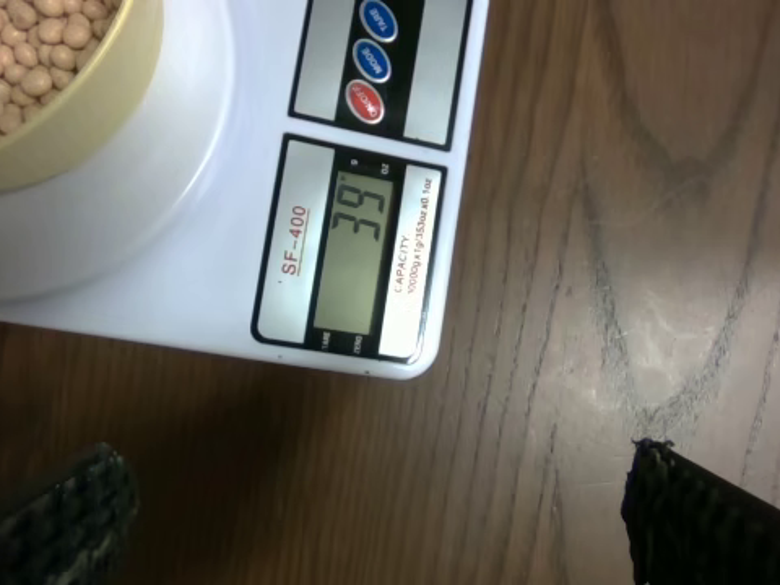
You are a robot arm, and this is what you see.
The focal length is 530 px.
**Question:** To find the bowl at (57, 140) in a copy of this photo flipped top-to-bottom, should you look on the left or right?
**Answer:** left

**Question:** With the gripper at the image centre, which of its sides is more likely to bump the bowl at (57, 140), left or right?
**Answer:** left

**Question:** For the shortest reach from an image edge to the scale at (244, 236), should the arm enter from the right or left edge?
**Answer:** left

